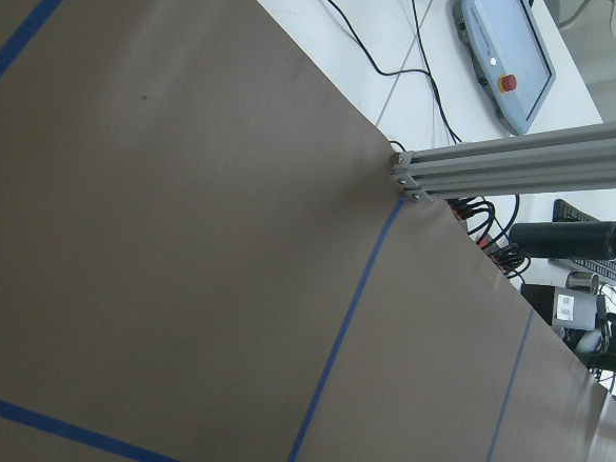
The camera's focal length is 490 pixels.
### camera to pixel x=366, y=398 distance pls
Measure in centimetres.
56.3

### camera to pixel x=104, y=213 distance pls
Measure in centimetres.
36.9

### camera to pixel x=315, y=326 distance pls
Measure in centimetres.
51.0

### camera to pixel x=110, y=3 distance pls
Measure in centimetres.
37.2

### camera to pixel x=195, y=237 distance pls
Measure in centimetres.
41.9

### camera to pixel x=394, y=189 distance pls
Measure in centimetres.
59.0

